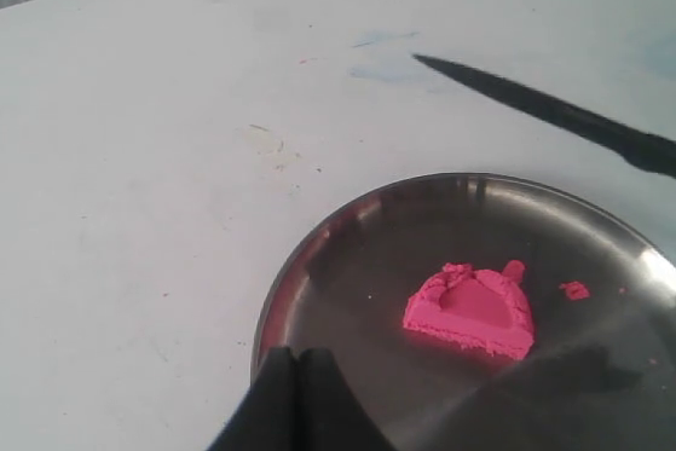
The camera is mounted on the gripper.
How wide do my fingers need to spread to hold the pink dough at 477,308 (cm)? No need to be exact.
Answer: 6 cm
